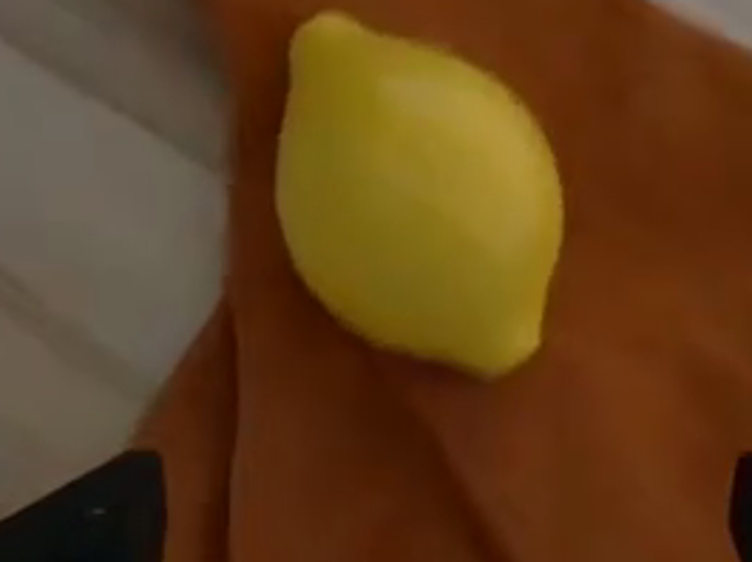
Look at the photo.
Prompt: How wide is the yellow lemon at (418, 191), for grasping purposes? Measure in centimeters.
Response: 4.5 centimeters

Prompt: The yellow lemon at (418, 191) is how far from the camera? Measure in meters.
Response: 0.132 meters

